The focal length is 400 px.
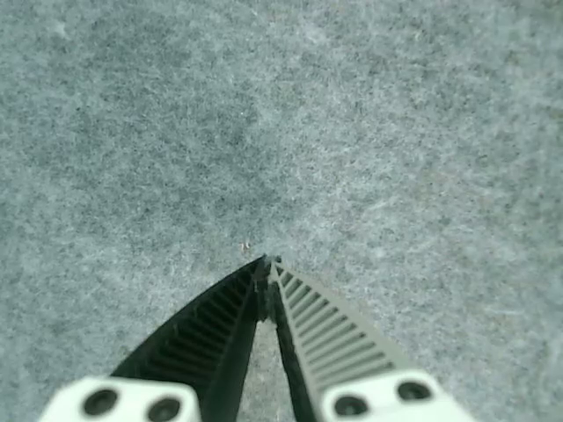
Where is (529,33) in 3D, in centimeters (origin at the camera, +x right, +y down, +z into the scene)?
(8.4, -6.0, 13.4)

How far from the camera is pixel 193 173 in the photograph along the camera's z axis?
0.472 feet

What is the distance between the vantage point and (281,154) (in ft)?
0.464

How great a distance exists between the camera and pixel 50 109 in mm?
145

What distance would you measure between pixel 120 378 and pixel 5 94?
0.124m

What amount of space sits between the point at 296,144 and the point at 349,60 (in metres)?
0.034

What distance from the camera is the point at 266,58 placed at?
140mm

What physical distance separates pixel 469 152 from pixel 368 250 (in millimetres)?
48

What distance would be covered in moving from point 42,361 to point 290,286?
10.9 cm

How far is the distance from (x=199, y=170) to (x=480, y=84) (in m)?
0.102

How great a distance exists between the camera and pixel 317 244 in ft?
0.470

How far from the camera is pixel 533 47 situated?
135 mm

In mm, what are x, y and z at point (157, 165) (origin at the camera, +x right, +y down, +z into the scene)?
(-44, -16, 144)

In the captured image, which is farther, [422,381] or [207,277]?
[207,277]

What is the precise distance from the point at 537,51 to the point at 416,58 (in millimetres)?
41

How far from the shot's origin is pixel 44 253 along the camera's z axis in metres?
0.149

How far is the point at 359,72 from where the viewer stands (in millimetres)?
138

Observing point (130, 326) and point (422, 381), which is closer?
point (422, 381)

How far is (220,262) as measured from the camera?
0.478ft

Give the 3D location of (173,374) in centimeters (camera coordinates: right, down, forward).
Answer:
(-2.2, 3.3, 8.0)

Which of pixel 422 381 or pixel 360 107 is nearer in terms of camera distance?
pixel 422 381
